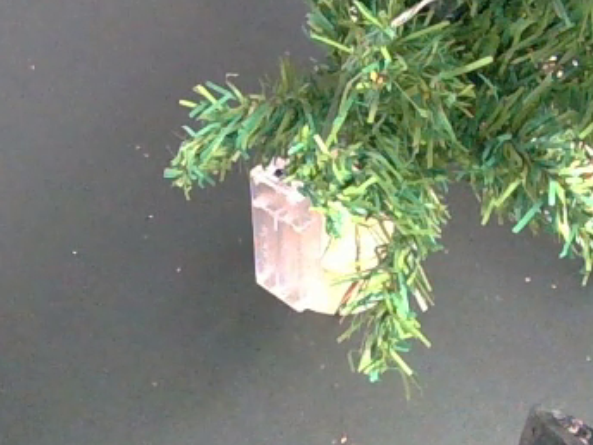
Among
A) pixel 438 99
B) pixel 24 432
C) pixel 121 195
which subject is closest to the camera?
pixel 438 99

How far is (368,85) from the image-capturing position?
0.207 metres

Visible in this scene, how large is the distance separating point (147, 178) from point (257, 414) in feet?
0.584

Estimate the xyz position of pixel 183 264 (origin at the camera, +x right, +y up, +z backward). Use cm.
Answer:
(-7.3, -2.7, -43.1)

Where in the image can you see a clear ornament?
(300, 249)

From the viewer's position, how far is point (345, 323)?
0.432 m

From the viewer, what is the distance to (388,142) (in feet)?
0.782

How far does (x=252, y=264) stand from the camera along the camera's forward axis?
1.449ft

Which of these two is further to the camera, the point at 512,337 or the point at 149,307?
the point at 512,337

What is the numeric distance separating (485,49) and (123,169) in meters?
0.299

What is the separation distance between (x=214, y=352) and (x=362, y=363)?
14.1 centimetres

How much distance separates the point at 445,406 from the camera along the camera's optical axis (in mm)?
415

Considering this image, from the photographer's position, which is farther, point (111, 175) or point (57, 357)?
point (111, 175)

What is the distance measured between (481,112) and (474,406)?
234 millimetres

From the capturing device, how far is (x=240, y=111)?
0.859 feet

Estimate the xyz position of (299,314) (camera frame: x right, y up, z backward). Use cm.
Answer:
(0.1, -5.7, -42.9)

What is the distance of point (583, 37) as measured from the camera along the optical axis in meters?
0.210

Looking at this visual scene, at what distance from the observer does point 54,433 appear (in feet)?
1.164
